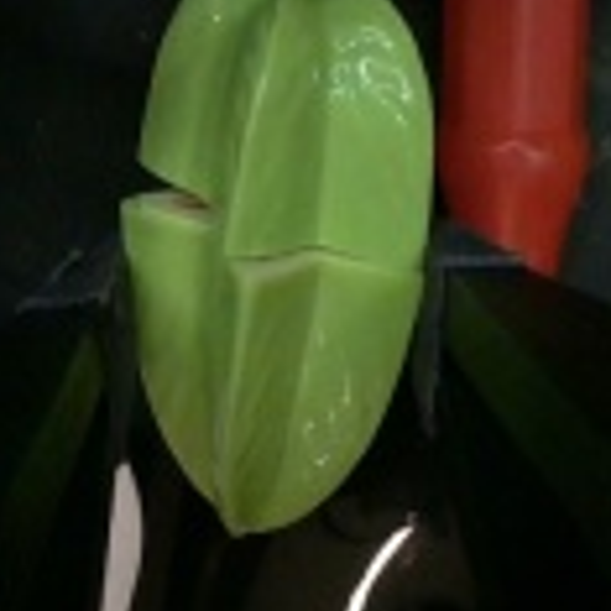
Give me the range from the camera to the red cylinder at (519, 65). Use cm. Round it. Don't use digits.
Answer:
fifteen centimetres
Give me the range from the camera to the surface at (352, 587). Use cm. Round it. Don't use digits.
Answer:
seventeen centimetres
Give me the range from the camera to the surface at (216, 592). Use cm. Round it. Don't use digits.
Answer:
seventeen centimetres
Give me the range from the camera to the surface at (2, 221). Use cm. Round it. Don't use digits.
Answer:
seventeen centimetres
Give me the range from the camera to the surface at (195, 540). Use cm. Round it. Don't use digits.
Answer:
seventeen centimetres
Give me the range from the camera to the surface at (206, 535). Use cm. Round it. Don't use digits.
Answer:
seventeen centimetres
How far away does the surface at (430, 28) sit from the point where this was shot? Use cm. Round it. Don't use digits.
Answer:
seventeen centimetres
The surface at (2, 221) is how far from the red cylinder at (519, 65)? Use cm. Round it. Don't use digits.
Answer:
eleven centimetres
